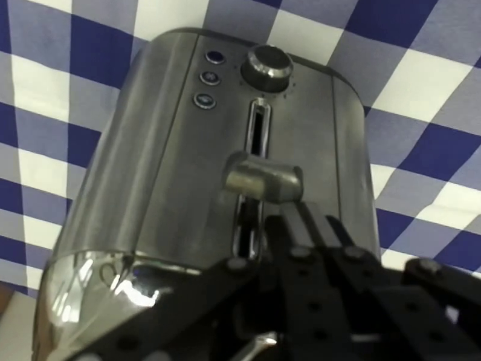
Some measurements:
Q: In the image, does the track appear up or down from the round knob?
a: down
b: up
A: a
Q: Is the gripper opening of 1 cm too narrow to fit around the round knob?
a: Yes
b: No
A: a
